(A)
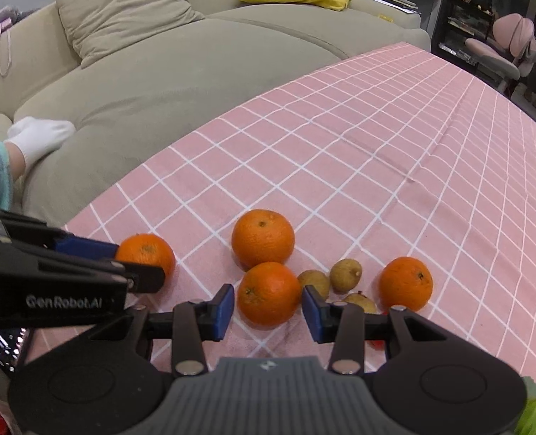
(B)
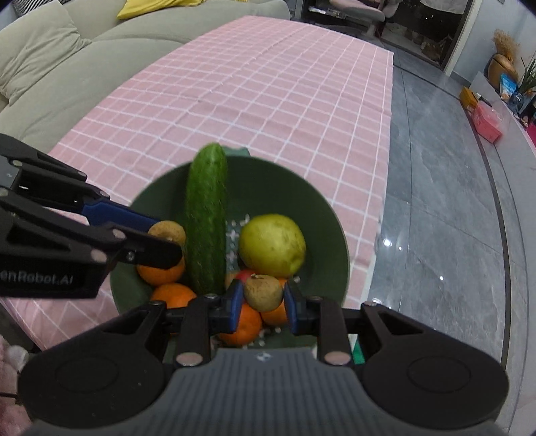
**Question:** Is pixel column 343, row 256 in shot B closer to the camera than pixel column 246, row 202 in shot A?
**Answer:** Yes.

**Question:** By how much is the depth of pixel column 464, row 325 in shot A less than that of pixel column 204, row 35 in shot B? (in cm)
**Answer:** 45.8

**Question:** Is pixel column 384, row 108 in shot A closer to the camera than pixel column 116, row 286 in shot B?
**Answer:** No.

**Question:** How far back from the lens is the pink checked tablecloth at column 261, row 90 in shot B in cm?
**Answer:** 44.3

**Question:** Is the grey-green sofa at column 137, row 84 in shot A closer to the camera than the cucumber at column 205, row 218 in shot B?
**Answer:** No.

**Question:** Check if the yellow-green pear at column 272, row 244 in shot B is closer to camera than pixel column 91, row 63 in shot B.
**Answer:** Yes.

